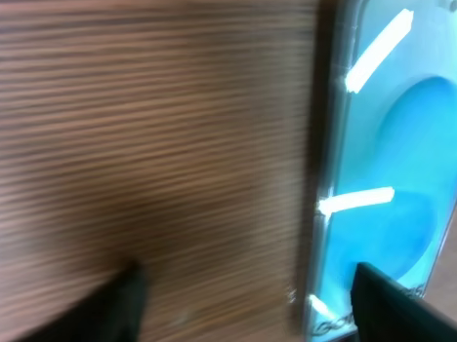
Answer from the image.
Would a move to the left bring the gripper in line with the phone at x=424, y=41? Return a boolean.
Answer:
False
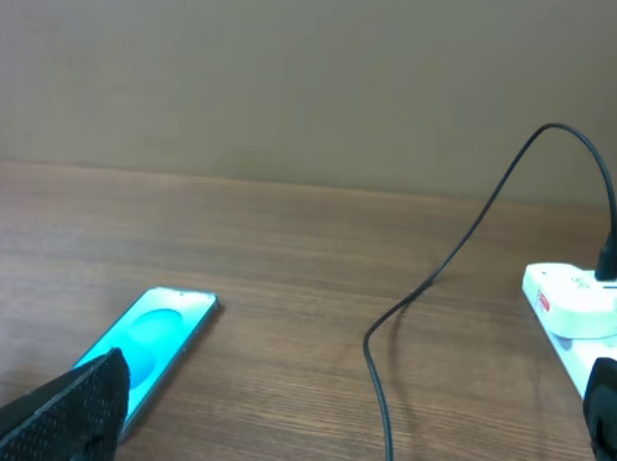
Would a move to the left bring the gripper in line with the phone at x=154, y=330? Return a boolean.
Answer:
True
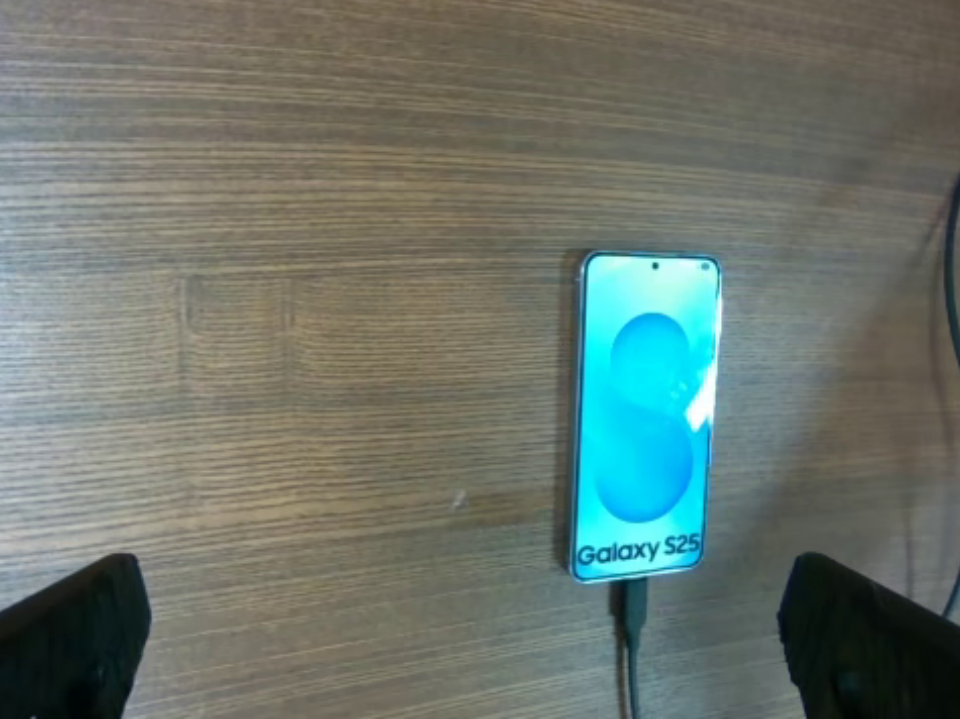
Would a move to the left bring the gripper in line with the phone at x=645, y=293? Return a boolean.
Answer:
False
